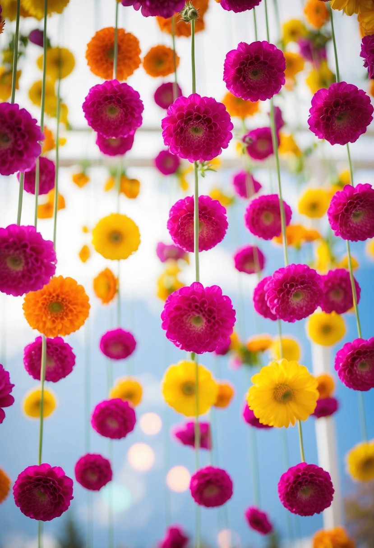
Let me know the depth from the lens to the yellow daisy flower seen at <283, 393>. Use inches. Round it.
Roughly 24 inches.
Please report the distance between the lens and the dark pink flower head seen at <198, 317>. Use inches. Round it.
I'd say 22 inches.
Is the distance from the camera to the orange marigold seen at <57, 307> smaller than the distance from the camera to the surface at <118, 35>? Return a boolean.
True
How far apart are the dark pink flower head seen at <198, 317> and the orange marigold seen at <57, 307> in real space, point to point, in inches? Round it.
Straight line: 6 inches.
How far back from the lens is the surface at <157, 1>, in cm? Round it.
56 centimetres from the camera.
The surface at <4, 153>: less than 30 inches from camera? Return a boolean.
True
